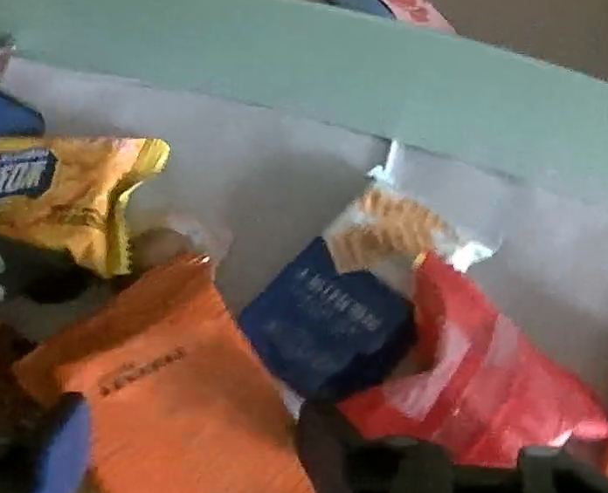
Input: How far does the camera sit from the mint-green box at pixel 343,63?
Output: 8.9 inches
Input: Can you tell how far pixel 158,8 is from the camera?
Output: 9.1 inches
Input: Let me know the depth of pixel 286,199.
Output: 9.4 inches
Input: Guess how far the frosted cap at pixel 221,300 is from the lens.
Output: Frosted cap not visible
